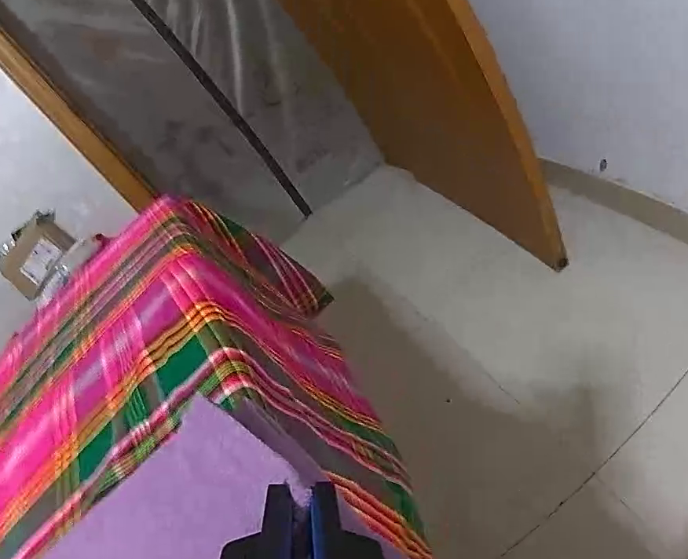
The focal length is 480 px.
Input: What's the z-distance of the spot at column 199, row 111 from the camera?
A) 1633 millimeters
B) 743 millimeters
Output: A
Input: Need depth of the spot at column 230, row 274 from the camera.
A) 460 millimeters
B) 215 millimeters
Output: A
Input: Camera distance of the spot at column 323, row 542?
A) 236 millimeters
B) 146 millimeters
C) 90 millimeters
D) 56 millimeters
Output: C
